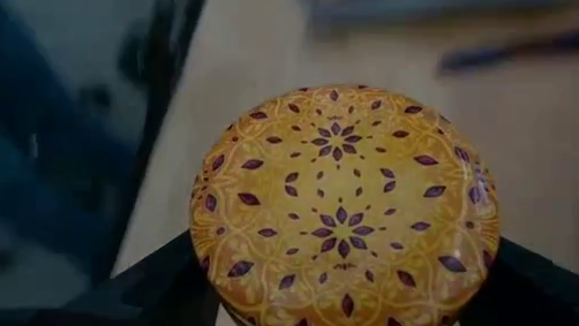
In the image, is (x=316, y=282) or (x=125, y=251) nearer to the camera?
(x=316, y=282)

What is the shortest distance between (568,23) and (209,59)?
299 millimetres

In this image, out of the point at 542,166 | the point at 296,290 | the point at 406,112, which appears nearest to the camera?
the point at 296,290

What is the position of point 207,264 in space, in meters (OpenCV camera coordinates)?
(-0.015, 0.019, 0.069)

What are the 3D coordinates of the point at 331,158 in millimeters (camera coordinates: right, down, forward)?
(9, -1, 78)

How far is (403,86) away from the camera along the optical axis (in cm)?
29.6

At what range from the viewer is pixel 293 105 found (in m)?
0.088

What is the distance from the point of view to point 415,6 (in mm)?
295

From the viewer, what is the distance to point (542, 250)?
0.755 ft

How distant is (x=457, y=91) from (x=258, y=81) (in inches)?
6.51

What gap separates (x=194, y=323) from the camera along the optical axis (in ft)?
0.246

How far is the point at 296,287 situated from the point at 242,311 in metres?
0.010

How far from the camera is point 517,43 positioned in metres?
0.282

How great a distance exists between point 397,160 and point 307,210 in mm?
22

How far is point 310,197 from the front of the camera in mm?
73

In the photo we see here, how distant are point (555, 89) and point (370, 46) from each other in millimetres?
140

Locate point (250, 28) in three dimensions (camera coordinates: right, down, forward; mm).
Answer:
(-37, -130, 361)

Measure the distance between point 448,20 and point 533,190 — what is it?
15.2 centimetres

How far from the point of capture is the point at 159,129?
13.73 inches

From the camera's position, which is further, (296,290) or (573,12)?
(573,12)

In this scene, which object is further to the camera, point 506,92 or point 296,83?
point 296,83

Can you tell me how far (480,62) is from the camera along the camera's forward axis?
0.933 feet

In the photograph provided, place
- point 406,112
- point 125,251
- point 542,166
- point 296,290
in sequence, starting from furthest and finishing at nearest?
point 125,251
point 542,166
point 406,112
point 296,290
